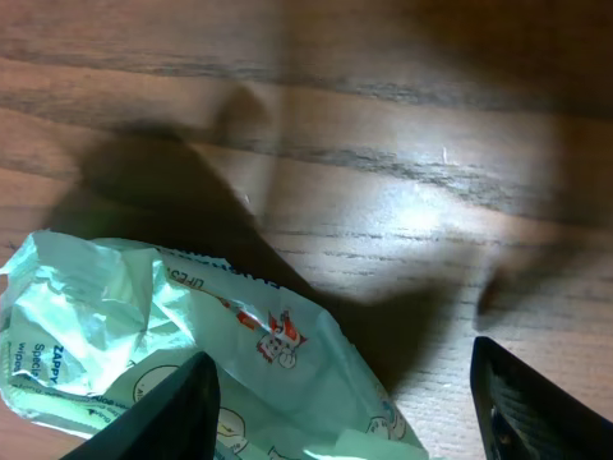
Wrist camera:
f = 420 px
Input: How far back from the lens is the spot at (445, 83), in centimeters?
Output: Approximately 6.7 cm
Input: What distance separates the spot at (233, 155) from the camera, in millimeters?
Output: Approximately 88 mm
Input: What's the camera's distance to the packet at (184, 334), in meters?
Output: Approximately 0.091 m
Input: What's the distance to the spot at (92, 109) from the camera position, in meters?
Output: Approximately 0.092 m
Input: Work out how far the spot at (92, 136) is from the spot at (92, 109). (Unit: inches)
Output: Approximately 0.3 in
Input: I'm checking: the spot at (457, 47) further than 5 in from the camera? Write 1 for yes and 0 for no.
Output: 0
